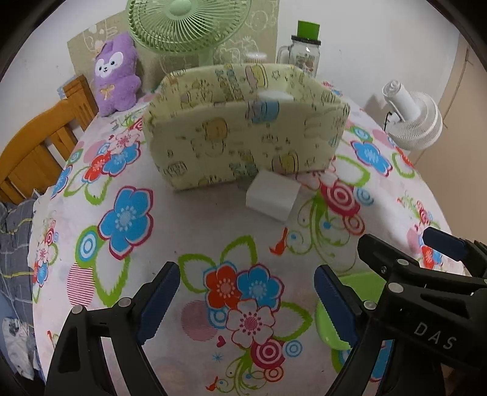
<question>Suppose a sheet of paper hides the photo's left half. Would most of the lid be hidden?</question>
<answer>No</answer>
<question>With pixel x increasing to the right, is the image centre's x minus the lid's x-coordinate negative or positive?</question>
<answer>Negative</answer>
